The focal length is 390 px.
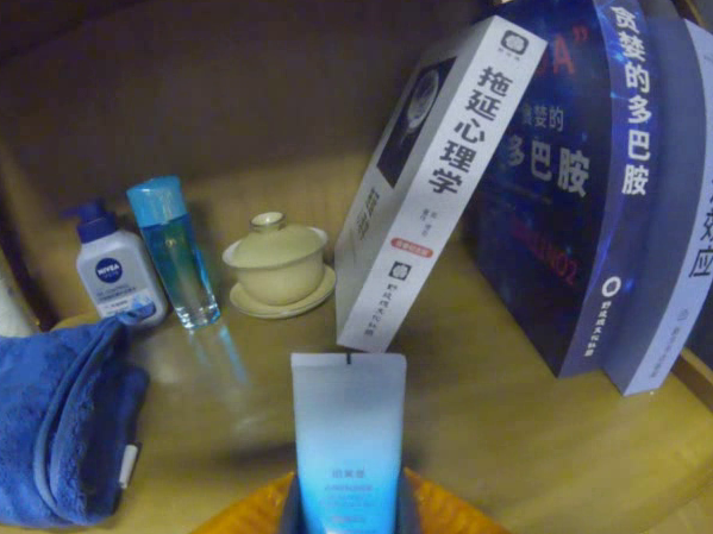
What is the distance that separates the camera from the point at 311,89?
325 mm

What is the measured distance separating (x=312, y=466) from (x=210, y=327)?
226 mm

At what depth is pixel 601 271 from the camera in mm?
176

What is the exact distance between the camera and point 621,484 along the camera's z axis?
0.432ft

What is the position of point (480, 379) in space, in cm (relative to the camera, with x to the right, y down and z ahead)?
(7.6, 7.7, 22.0)

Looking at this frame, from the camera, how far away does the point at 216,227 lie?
36.4cm

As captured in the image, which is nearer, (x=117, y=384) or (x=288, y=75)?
(x=117, y=384)

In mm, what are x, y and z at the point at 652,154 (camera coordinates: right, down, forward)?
(143, -72, 143)

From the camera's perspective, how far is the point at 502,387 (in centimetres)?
21.2

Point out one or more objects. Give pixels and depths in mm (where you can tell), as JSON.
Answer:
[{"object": "folded blue terry towel", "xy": [35, 429], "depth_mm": 131}, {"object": "pale-to-bright blue plastic squeeze tube", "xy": [346, 471], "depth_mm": 109}, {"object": "grey-white-spined book", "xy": [695, 209]}, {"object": "dark blue cap", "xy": [95, 225], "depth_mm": 267}, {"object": "saucer", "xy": [302, 306], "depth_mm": 295}, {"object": "dark blue book", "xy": [582, 186], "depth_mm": 176}]

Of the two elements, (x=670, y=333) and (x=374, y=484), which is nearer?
(x=374, y=484)

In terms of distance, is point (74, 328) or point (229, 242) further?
point (229, 242)

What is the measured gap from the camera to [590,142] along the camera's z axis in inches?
6.31

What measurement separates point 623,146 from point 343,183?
0.267m

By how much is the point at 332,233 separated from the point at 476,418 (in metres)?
0.257

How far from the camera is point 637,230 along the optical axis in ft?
0.532

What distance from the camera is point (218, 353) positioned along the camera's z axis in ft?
0.894

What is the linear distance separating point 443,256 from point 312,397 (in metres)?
0.295
